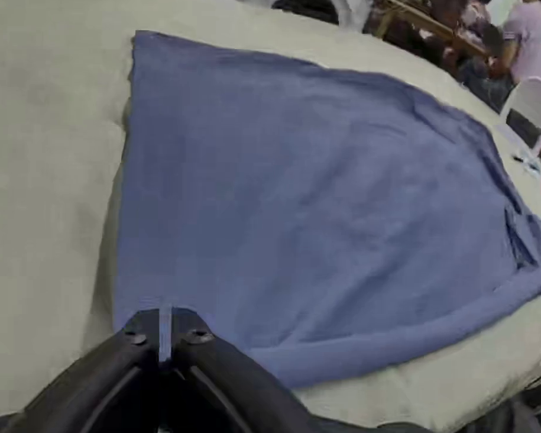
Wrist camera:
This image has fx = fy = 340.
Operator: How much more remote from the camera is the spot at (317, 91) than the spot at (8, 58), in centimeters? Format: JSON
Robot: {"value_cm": 19.1}
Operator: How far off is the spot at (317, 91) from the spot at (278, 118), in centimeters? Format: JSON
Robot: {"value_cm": 12.6}
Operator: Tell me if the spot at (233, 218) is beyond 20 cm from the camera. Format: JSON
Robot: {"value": true}
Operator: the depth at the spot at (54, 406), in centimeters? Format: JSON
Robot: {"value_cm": 5.8}
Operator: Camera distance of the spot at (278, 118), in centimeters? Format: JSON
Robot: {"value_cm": 36.2}
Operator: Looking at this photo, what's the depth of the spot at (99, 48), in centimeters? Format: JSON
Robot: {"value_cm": 34.6}
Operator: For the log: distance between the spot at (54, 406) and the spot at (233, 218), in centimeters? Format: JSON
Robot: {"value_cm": 18.5}
